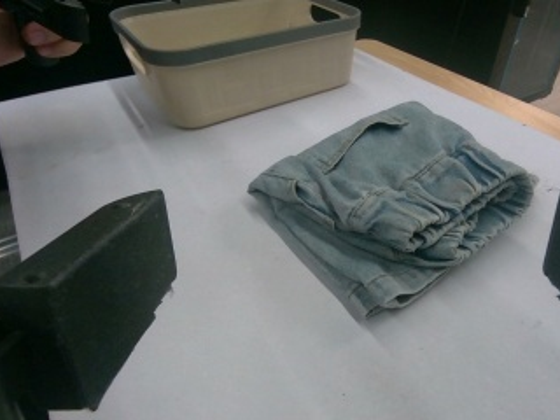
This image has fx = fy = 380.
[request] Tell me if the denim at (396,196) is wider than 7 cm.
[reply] Yes.
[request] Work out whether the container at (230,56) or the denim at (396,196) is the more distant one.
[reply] The container.
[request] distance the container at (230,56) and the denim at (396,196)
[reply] Approximately 25 cm.
